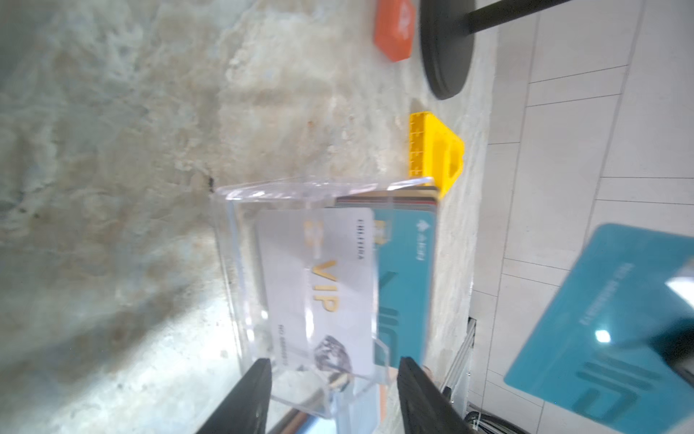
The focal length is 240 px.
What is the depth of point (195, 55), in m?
0.09
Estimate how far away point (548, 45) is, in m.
0.46
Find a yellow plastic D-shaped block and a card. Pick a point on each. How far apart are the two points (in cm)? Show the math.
Yellow plastic D-shaped block: pixel (437, 148), depth ≈ 26.1 cm
Card: pixel (331, 333), depth ≈ 12.3 cm
Difference in the image plane ≈ 17.3 cm
Depth difference = 26.1 - 12.3 = 13.8 cm
Straight-line distance = √(difference in the image plane² + depth difference²) = √(17.3² + 13.8²) = 22.1 cm
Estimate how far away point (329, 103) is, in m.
0.15
